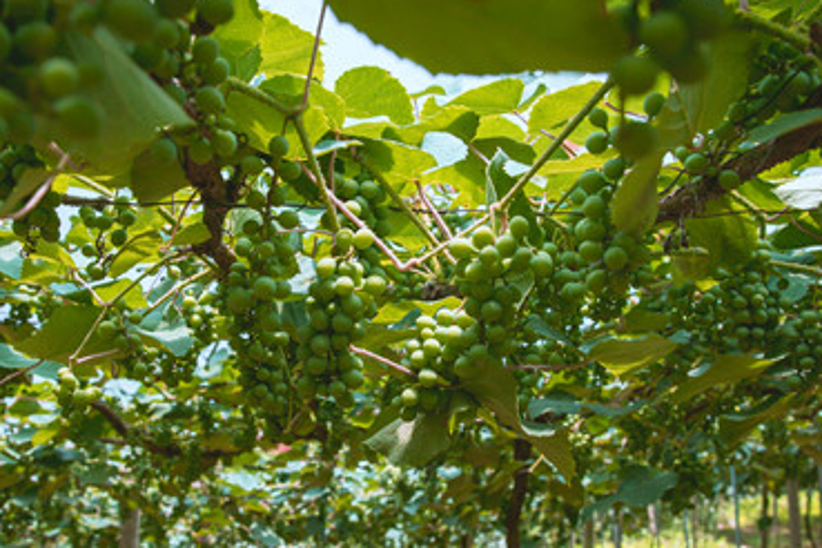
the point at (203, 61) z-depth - 0.54 meters
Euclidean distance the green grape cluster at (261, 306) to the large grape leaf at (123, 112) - 0.30 meters
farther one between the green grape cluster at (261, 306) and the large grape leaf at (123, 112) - The green grape cluster
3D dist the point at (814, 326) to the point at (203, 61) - 0.87 meters
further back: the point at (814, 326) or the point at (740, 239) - The point at (814, 326)
